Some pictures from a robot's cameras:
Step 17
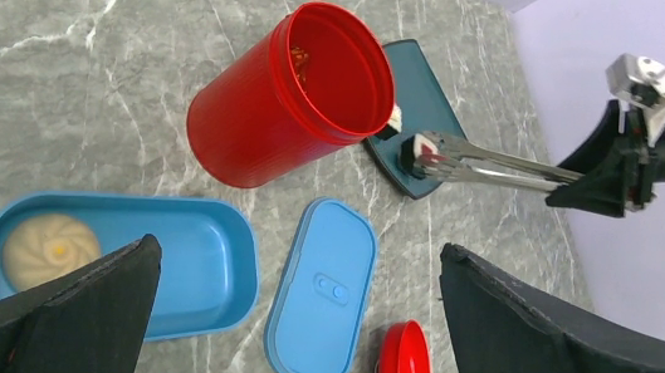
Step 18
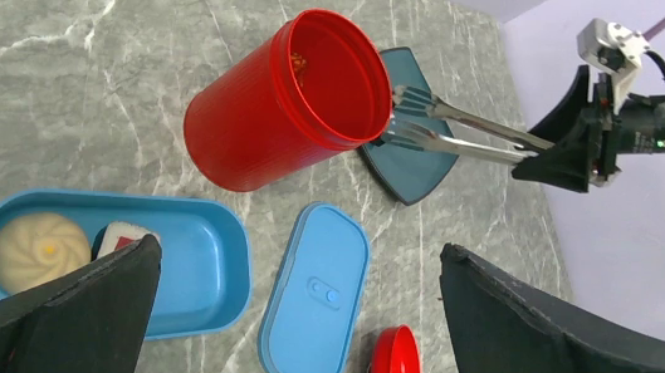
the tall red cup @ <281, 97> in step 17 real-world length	18.2 centimeters
